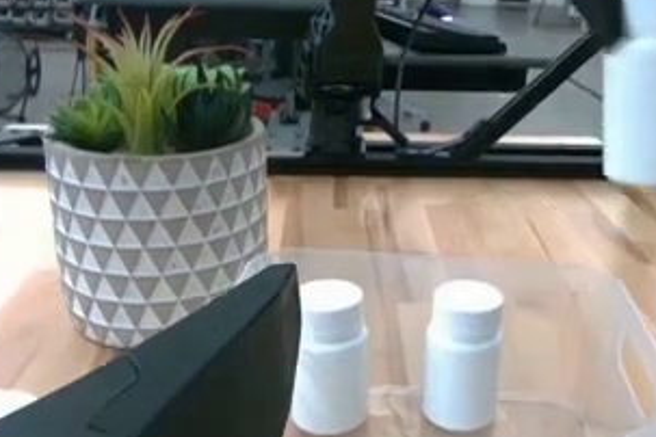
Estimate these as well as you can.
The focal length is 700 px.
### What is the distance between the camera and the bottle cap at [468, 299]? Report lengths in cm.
38.1 centimeters.

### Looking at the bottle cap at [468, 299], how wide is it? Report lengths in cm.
3.6 centimeters.

